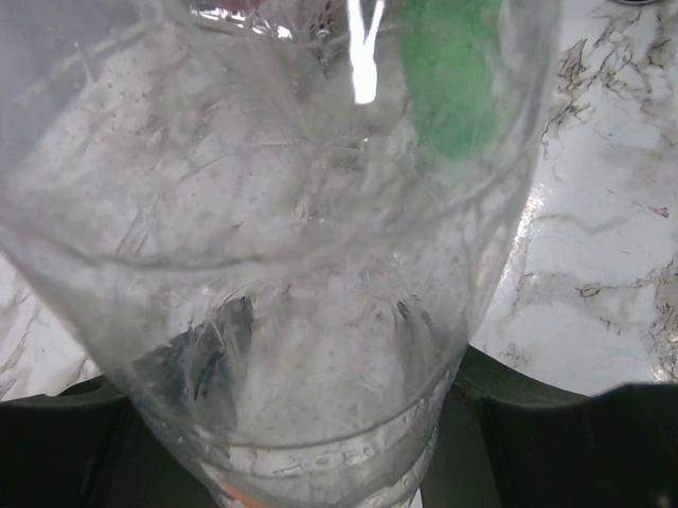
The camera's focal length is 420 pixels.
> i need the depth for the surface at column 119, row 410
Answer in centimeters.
6.2 cm
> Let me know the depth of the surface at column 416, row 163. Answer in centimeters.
31.3 cm
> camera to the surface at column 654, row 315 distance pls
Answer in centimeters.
23.7 cm
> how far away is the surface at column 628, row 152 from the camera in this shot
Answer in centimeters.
27.5 cm
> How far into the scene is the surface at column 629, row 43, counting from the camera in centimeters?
30.5 cm
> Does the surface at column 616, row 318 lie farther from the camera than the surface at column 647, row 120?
no
